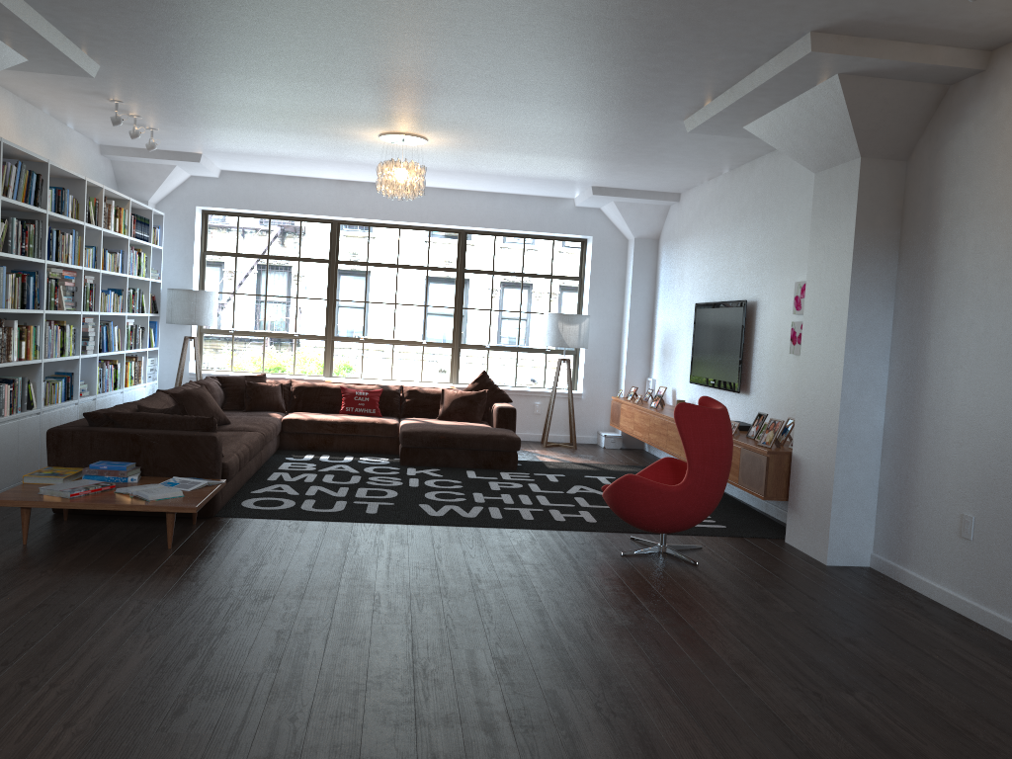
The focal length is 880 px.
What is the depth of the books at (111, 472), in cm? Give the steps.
Edges: (82, 472), (140, 471)
Real span ≈ 36.4 cm
Apparent span = sqrt((140 - 82)^2 + (472 - 471)^2) = 58 px
Depth = focal length * real span / apparent span = 880 * 36.4 / 58 = 552.3 cm
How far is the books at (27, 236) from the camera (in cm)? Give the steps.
Edges: (29, 219), (29, 256)
Real span ≈ 27.4 cm
Apparent span = 256 - 219 = 37 px
Depth = focal length * real span / apparent span = 880 * 27.4 / 37 = 651.7 cm
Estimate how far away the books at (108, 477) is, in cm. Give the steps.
Edges: (82, 478), (139, 477)
Real span ≈ 35.8 cm
Apparent span = sqrt((139 - 82)^2 + (478 - 477)^2) = 57 px
Depth = focal length * real span / apparent span = 880 * 35.8 / 57 = 552.7 cm
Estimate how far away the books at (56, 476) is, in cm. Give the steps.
Edges: (23, 476), (80, 476)
Real span ≈ 34.5 cm
Apparent span = 80 - 23 = 57 px
Depth = focal length * real span / apparent span = 880 * 34.5 / 57 = 532.6 cm
